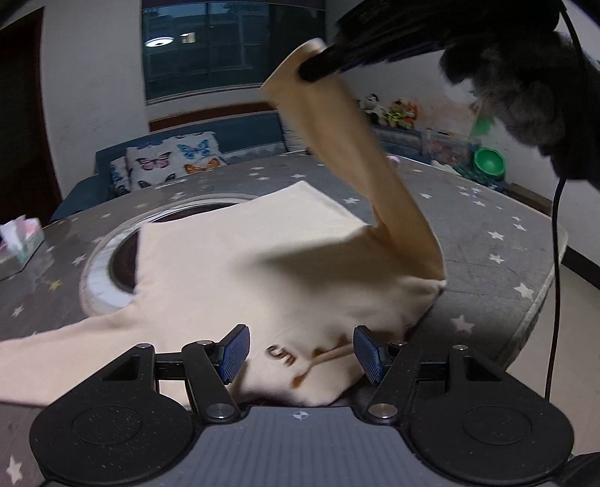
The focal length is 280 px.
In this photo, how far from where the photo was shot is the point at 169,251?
321mm

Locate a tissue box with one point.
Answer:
(18, 244)

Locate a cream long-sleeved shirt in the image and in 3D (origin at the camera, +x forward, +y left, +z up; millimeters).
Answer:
(240, 270), at (284, 64, -8)

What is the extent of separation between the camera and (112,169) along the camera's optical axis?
1.42 m

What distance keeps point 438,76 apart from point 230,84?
1.92 m

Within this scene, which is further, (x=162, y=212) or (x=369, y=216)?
(x=162, y=212)

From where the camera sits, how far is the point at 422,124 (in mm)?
2020

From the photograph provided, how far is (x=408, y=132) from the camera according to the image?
78.01 inches

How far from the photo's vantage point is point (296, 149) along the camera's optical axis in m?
1.97

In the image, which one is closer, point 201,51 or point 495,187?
point 495,187

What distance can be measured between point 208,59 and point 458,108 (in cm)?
226.3

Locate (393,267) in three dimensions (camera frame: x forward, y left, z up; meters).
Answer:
(0.266, -0.089, -0.005)

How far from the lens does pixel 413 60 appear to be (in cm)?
177.9

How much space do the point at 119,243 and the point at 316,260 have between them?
30.1 cm

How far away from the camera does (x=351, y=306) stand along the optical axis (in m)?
0.22

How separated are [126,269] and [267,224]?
7.70 inches

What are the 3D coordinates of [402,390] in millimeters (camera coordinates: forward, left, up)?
(68, -27, -35)

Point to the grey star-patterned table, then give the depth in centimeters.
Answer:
[487, 239], 32.4 centimeters

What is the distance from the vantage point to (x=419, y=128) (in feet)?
6.76

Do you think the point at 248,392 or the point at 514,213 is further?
the point at 514,213
